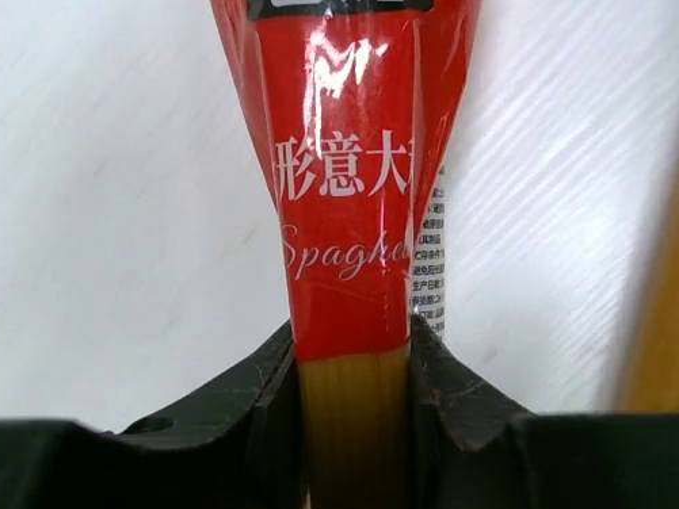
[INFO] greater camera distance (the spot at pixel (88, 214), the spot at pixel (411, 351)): The spot at pixel (88, 214)
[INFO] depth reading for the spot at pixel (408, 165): 0.107 metres
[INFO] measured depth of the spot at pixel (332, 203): 0.106 metres
